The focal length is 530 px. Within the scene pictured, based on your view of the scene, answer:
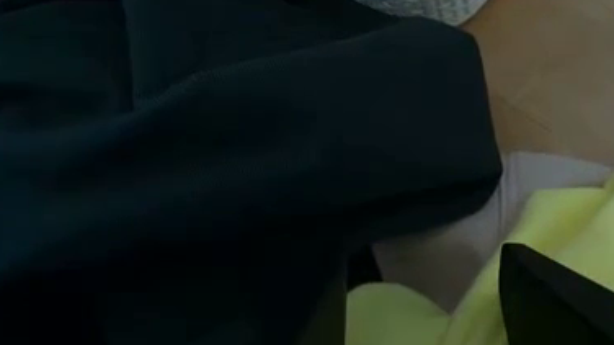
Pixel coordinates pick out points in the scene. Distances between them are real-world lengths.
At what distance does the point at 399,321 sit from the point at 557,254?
0.122ft

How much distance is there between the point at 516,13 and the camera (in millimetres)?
191

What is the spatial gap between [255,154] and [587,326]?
0.074 meters

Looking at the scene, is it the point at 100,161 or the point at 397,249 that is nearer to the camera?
the point at 100,161

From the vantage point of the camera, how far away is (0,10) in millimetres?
154

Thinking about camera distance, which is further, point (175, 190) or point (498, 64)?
point (498, 64)

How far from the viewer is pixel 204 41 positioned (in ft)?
0.475

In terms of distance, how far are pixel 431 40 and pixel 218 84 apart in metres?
0.057

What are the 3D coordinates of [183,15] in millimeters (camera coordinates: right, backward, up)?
(-33, -149, 43)

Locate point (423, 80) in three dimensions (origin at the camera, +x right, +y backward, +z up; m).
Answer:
(0.030, -0.131, 0.023)

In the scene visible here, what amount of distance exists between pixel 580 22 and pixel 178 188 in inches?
6.09

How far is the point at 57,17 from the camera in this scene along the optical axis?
15.0 cm

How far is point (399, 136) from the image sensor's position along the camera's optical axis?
127 millimetres

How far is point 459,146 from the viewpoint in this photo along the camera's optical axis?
13.4 centimetres

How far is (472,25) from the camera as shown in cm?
19.5

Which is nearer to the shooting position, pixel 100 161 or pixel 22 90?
pixel 100 161

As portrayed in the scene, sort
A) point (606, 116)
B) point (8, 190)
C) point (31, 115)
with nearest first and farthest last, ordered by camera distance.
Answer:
1. point (8, 190)
2. point (31, 115)
3. point (606, 116)

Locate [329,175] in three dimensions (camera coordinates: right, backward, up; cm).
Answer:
(0.5, -11.9, -0.1)

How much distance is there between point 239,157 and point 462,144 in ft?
0.190

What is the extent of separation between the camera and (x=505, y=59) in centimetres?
18.7

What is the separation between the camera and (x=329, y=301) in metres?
0.081

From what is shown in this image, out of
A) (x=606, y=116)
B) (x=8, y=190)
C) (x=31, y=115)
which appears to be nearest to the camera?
(x=8, y=190)

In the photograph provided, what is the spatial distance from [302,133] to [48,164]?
0.050 meters
